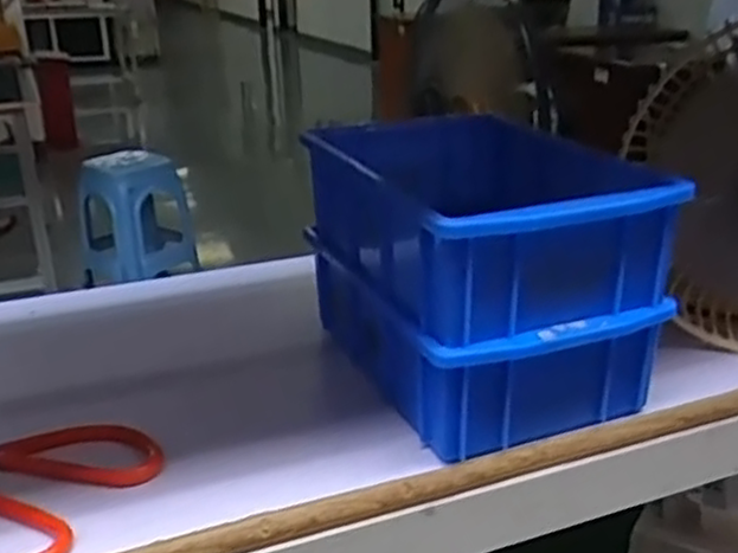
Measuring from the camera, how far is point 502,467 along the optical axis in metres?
0.402

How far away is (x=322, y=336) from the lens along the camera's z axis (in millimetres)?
529

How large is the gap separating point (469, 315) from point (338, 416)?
146mm

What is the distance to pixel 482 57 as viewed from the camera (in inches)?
44.77

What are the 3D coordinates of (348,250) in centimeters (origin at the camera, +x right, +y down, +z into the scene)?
(-1.1, -1.4, 46.3)

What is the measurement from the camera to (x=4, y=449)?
1.324ft

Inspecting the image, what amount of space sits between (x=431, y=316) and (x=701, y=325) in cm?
21.9

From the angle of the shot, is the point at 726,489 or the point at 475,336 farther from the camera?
the point at 726,489

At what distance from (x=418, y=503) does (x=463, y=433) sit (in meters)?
0.039

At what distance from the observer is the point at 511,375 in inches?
15.16

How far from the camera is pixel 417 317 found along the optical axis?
1.257ft

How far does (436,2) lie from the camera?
128.0cm

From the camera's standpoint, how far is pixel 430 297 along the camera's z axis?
371 millimetres

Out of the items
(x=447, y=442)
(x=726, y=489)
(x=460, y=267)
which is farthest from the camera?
(x=726, y=489)

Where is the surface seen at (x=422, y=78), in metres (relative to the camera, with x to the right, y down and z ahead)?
(0.077, -0.283, 1.218)

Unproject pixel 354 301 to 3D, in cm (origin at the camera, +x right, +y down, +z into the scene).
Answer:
(-0.7, 1.4, 46.4)

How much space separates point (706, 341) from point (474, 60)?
0.739 m

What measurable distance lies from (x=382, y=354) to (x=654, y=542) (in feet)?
0.959

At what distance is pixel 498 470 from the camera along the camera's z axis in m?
0.402

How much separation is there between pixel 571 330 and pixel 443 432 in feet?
0.250

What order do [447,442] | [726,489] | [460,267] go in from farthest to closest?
[726,489] > [447,442] > [460,267]

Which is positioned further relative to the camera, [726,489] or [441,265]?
[726,489]

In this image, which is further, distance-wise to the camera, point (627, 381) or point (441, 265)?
point (627, 381)
